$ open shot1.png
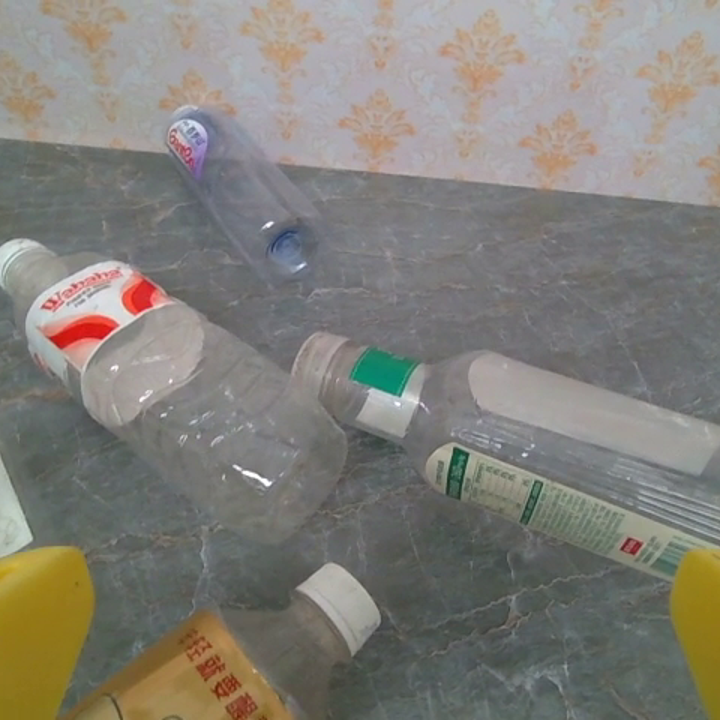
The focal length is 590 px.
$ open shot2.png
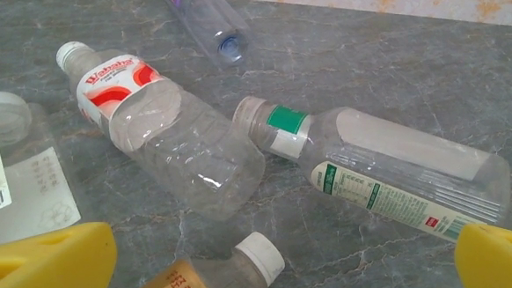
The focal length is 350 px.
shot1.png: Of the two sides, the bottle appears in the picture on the right.
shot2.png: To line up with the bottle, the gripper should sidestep right.
